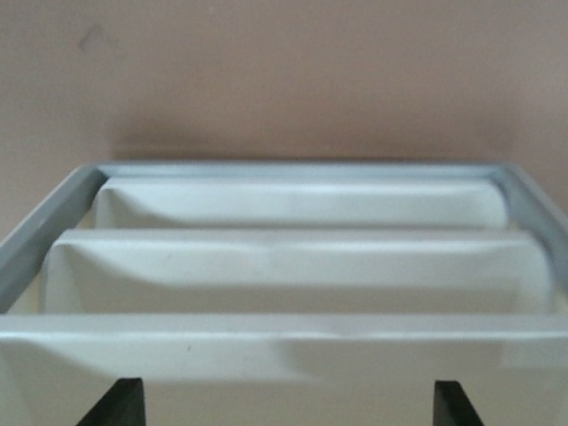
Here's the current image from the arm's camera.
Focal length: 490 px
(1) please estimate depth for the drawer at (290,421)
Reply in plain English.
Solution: Depth: 8 inches.
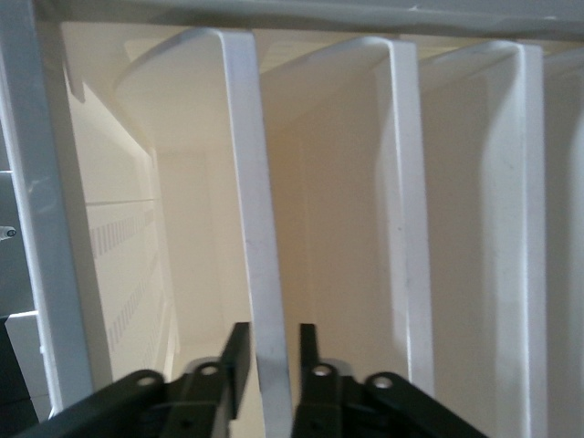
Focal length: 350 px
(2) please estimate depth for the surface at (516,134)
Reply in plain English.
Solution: Depth: 7 inches.
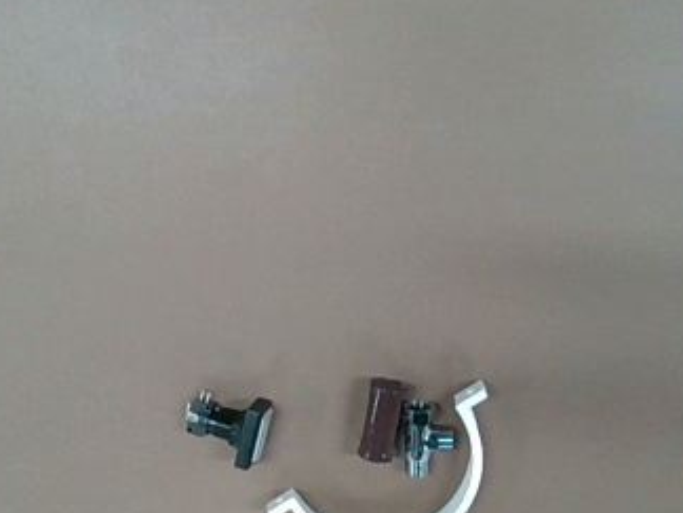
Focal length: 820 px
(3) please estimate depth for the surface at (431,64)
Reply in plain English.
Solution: Depth: 24 inches.
